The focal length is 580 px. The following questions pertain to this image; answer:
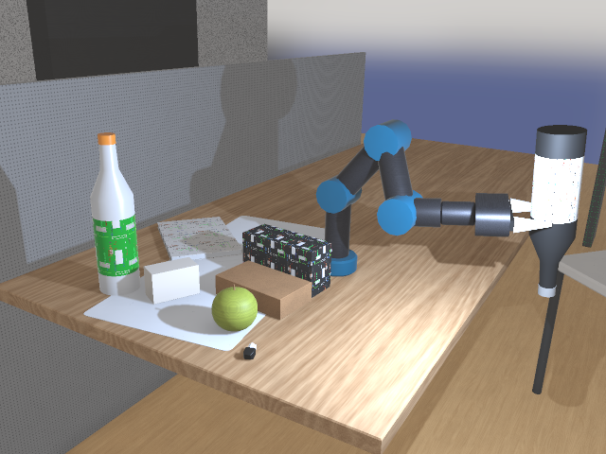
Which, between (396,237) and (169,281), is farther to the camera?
(396,237)

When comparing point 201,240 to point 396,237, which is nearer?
point 201,240

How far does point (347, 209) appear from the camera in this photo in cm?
118.9

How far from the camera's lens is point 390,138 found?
1.07 meters

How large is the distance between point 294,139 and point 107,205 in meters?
1.27

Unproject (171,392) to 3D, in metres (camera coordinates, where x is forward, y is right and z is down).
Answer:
(1.815, -0.406, 0.515)

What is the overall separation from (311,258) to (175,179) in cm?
76.9

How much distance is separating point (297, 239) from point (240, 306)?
0.23m

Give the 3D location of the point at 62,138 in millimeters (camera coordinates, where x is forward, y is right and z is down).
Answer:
(1363, -557, -205)

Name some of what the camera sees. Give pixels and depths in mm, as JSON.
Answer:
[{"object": "book", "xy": [198, 238], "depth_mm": 1361}, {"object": "box", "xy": [290, 254], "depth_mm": 1116}, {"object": "bottle", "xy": [556, 197], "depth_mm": 954}, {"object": "block", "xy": [171, 280], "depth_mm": 1087}]

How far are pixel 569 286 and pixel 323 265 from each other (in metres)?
1.89

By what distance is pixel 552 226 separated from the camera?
973 mm

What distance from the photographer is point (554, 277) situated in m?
1.03

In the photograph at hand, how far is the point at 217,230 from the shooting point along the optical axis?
1.42 meters

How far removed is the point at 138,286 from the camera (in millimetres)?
1141

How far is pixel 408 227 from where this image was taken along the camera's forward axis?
1035 mm

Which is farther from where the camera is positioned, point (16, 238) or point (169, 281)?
point (16, 238)

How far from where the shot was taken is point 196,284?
1118 millimetres
